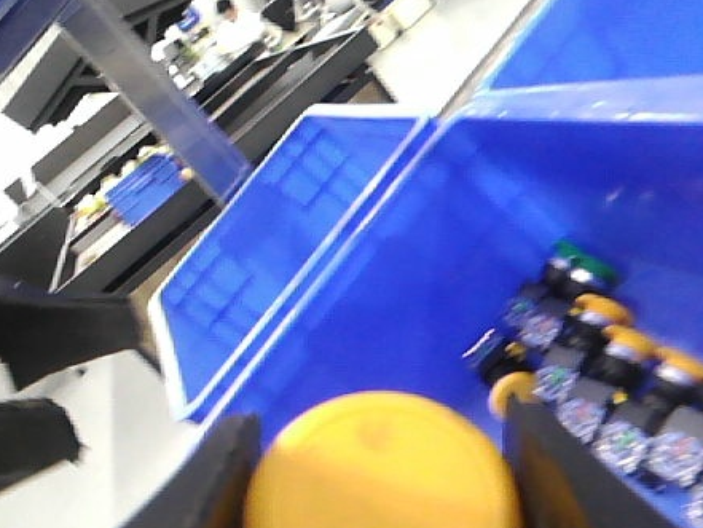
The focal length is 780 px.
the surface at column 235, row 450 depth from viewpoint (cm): 10.0
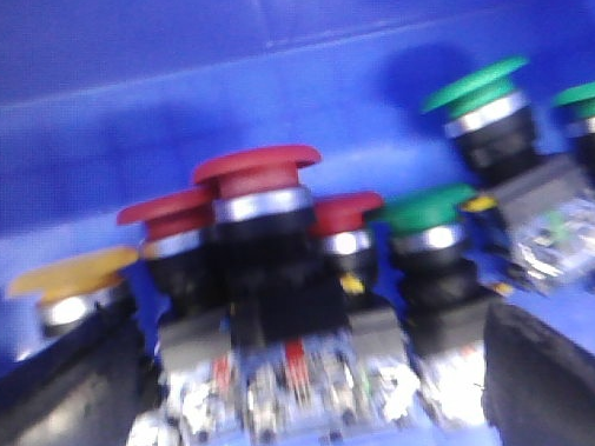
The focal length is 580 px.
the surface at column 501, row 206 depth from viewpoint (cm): 19.4
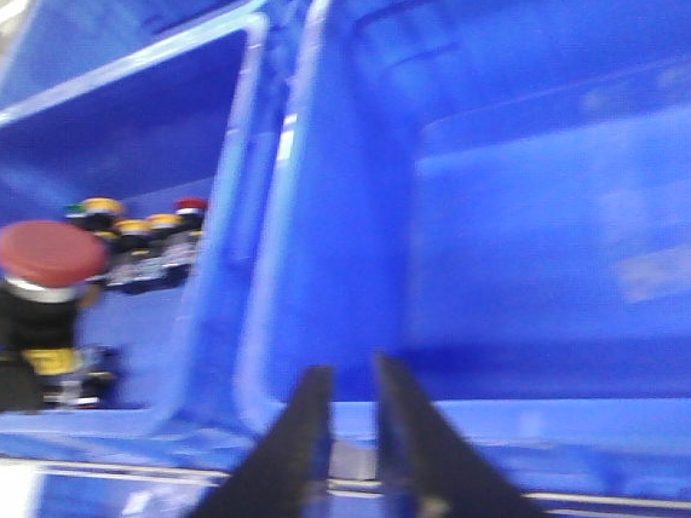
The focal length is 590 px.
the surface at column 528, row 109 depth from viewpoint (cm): 49.1
